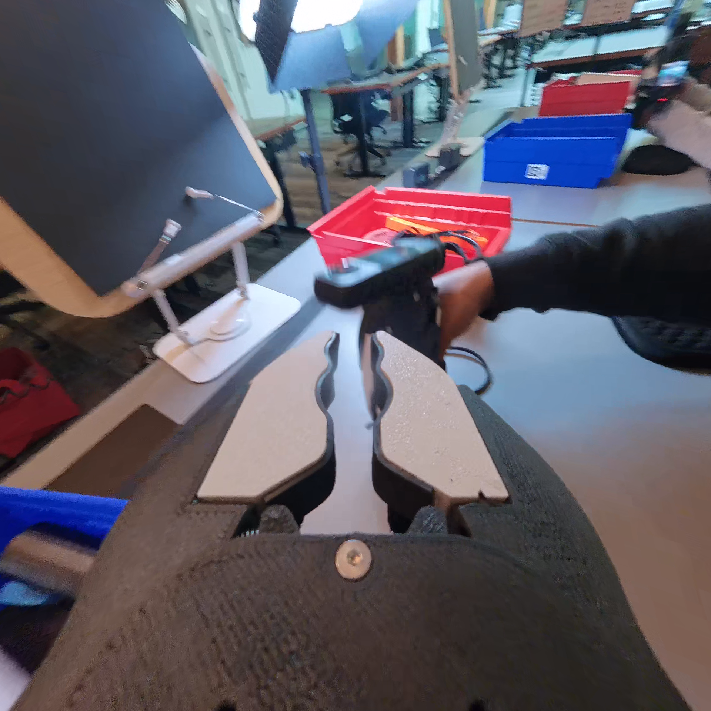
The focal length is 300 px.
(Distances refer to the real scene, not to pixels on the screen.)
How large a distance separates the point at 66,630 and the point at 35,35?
1.680 feet

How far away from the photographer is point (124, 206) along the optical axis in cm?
34.4

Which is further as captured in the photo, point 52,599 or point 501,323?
point 501,323

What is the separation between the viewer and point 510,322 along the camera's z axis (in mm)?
447

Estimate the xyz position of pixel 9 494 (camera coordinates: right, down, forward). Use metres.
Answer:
(-0.288, 0.116, 0.248)

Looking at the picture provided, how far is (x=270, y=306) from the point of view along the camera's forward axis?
1.828 ft

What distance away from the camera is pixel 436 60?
314.2 cm

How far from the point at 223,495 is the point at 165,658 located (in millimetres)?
26

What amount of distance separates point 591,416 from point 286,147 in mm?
2217

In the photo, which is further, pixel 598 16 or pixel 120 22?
pixel 598 16

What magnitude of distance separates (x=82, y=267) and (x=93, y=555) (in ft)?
0.930

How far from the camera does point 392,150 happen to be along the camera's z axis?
150.44 inches

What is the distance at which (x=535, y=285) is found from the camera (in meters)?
0.283

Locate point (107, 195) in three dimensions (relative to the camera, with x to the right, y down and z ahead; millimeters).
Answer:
(-277, -179, 333)

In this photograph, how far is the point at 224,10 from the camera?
3.976 metres

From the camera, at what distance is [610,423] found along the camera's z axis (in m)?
0.322

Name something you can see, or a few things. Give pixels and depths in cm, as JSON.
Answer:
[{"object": "bright studio light", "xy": [307, 23], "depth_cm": 52.4}, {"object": "white stand", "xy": [227, 334], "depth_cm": 51.0}, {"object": "grey desk", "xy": [577, 442], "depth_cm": 31.3}, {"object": "dark floor", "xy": [96, 331], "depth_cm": 190.1}]

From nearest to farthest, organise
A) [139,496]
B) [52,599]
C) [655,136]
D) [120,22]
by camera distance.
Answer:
1. [139,496]
2. [52,599]
3. [120,22]
4. [655,136]
